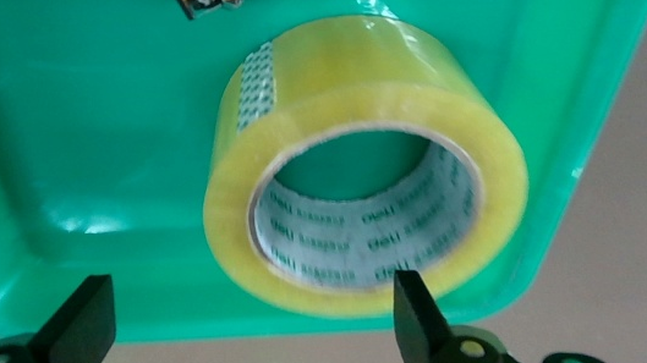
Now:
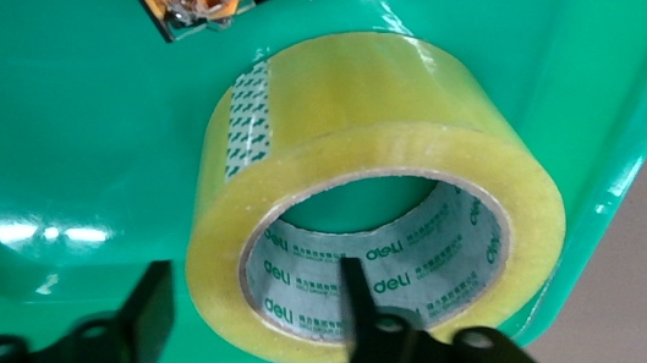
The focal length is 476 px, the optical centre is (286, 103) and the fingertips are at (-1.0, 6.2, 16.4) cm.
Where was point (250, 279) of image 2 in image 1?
[258, 228]
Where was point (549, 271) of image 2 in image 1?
[516, 219]
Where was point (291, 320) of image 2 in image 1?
[294, 267]
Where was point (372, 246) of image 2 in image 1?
[367, 211]
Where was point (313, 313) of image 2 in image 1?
[314, 263]
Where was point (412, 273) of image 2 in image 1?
[402, 231]
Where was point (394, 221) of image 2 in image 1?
[387, 190]
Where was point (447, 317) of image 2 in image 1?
[431, 267]
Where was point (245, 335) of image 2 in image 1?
[254, 278]
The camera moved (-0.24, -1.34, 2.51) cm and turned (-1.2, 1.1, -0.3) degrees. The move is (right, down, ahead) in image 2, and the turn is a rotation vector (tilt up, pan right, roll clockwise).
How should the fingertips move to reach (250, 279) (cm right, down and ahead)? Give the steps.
Same point in image 1: (258, 228)
Lens distortion: small
With the camera's turn undone = (258, 228) rotated by (1.2, -1.1, 0.3) degrees = (248, 217)
Parallax in y = 217 − 279 = -62 px
Pixels from centre = 217 − 103 = 114 px
Depth = (focal length × move down − pixels from centre × move ahead) ÷ parallax = (476 × (-1.34) − 114 × 2.51) ÷ (-62) = (-637.84 − 286.14) ÷ (-62) = -923.98 ÷ (-62) = 14.9 cm
Right of the camera = (x − centre x) × depth ÷ focal length = (250 − 286) × 14.9 ÷ 476 = -1.1 cm
Down from the camera = (y − centre y) × depth ÷ focal length = (279 − 103) × 14.9 ÷ 476 = 5.5 cm
From the fingertips = (right, down, depth) − fingertips = (-1.1, 5.5, 14.9) − (-1.0, 6.2, 16.4) = (-0.1, -0.7, -1.5) cm
Would closing now pinch that exact spot? yes
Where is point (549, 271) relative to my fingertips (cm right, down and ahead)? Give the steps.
Same point in image 1: (516, 219)
Lens distortion: small
With the camera's turn undone = (516, 219) rotated by (1.2, -1.1, 0.3) degrees = (503, 209)
Parallax in y = 209 − 271 = -62 px
Pixels from centre = 209 − 103 = 106 px
Depth = (focal length × move down − pixels from centre × move ahead) ÷ parallax = (476 × (-1.34) − 106 × 2.51) ÷ (-62) = (-637.84 − 266.06) ÷ (-62) = -903.9 ÷ (-62) = 14.6 cm
Right of the camera ≈ 8.2 cm
Down from the camera ≈ 5.3 cm
From the fingertips = (right, down, depth) − fingertips = (8.2, 5.3, 14.6) − (-1.0, 6.2, 16.4) = (9.2, -0.9, -1.8) cm
Would closing now pinch that exact spot? no
